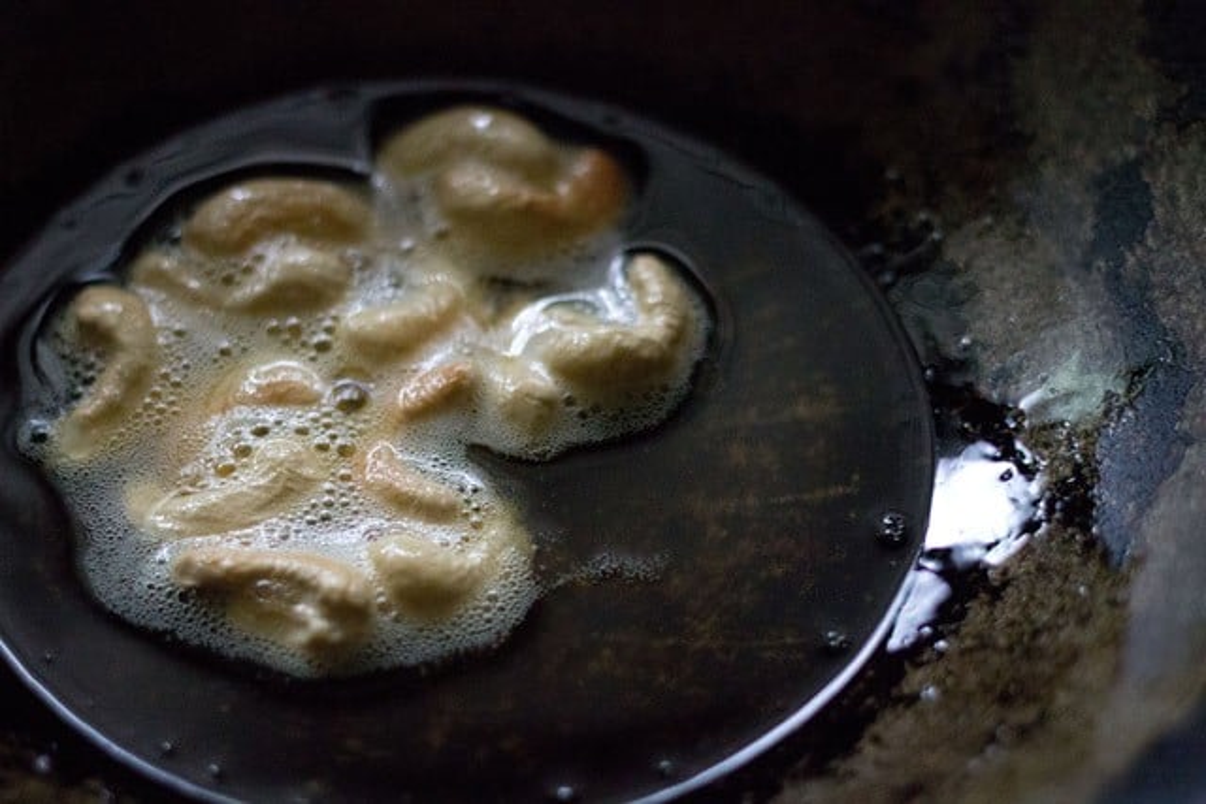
(1) Give the depth of the fried cashew cluster near (362, 390) relative to the camera. [centimetres]
Solution: 30.1 centimeters
(2) depth of the spot at pixel (1010, 364)
[centimetres]
Solution: 31.3 centimeters
(3) Let me know the depth of the spot at pixel (264, 434). [centimetres]
Solution: 29.5 centimeters
